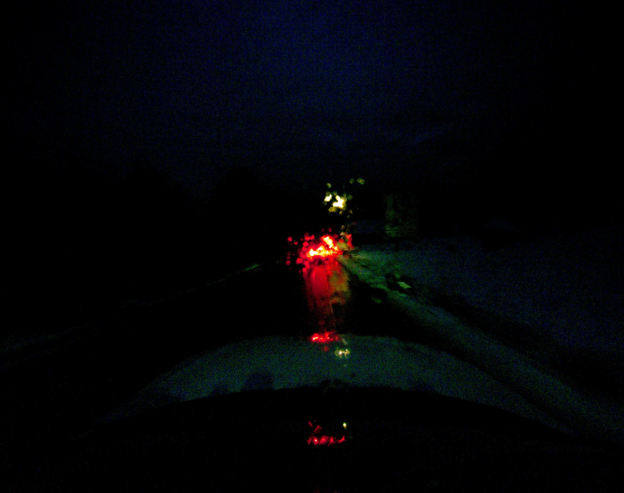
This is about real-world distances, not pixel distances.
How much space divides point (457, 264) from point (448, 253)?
6884 mm

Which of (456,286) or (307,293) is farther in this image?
(456,286)

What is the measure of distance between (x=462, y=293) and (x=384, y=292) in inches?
105

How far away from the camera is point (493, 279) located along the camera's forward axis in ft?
30.7

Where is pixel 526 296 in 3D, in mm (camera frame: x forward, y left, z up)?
(6891, -6215, -1484)

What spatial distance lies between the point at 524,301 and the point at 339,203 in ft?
69.8

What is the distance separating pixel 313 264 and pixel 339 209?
7997 millimetres

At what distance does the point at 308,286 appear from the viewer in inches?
343

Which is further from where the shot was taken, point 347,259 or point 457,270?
point 347,259

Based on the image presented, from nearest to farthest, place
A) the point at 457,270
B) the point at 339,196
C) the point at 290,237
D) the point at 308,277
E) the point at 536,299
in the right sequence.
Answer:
the point at 536,299 < the point at 308,277 < the point at 457,270 < the point at 339,196 < the point at 290,237

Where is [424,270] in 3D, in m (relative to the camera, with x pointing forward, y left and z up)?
(13.22, -6.14, -1.41)

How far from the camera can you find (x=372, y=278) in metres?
10.7

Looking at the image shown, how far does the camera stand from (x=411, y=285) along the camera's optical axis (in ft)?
27.8

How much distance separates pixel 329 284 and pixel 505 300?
5575 mm

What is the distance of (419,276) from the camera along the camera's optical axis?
11.8 metres

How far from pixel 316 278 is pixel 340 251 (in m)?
16.0

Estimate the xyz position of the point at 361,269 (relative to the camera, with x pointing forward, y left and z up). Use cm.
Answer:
(1431, -275, -147)

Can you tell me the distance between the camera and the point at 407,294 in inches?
301

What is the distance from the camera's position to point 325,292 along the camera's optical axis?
7.78 meters

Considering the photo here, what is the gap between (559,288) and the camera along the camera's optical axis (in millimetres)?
7207

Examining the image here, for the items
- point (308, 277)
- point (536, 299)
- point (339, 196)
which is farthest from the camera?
point (339, 196)

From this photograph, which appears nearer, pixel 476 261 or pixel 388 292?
pixel 388 292

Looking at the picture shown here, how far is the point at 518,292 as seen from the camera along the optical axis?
7377 millimetres
